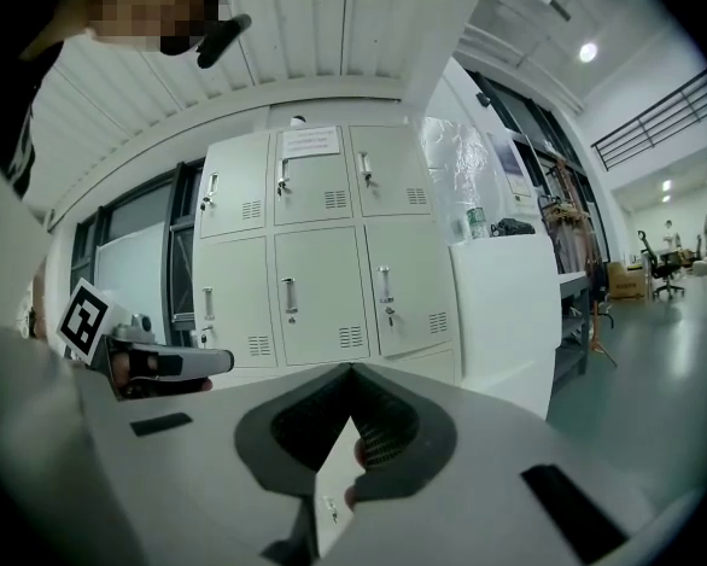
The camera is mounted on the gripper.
| the point at (450, 151) depth | 67.1 centimeters |
| depth at the point at (421, 174) | 61.4 centimeters |
| measured depth of the point at (203, 210) | 54.3 centimeters |
| point-to-point distance the point at (450, 151)–the point at (479, 261) | 55.5 centimeters |
| camera depth of the point at (479, 261) | 54.3 centimeters |
| direct distance the point at (503, 308)–the point at (203, 210) | 116.0 centimeters |
